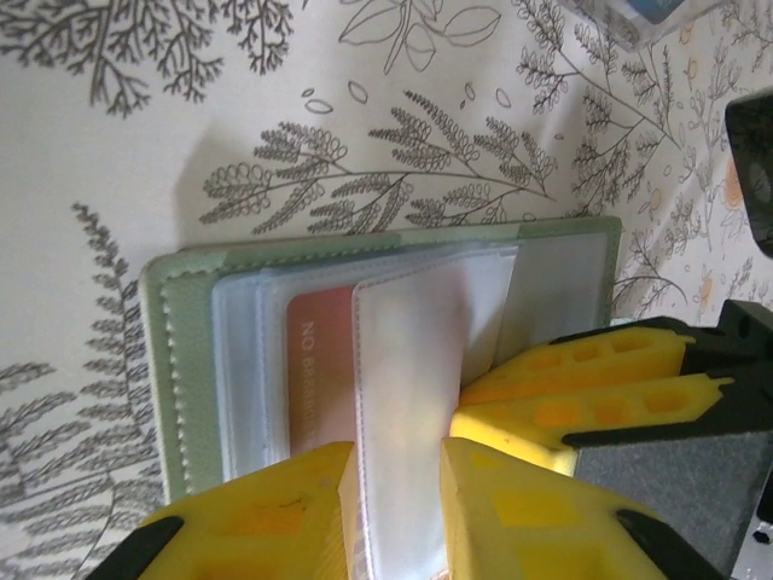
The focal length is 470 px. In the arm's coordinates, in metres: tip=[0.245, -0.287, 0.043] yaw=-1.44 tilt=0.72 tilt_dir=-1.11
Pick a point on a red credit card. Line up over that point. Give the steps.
Red credit card: at (320, 343)
Where the gripper would land: (352, 430)
Offset right in the image ~ -0.007 m
Offset up in the image ~ 0.023 m
Image right, in the arm's axes = (cos(yaw), sin(yaw)) = (cos(-1.44), sin(-1.44)) = (0.130, -0.991)
Image up, in the arm's axes = (-sin(yaw), cos(yaw)) = (0.991, 0.130)
Move = offset right * image right + offset up * image up = -0.007 * (0.130, -0.991) + 0.023 * (0.991, 0.130) = (0.022, 0.010) m
Target = tip + move = (0.245, -0.287) + (0.022, 0.010) = (0.267, -0.277) m
Distance to move = sqrt(0.022**2 + 0.010**2) = 0.024 m
Lined up to begin with (within 0.02 m)? 0.024 >= 0.02, so no
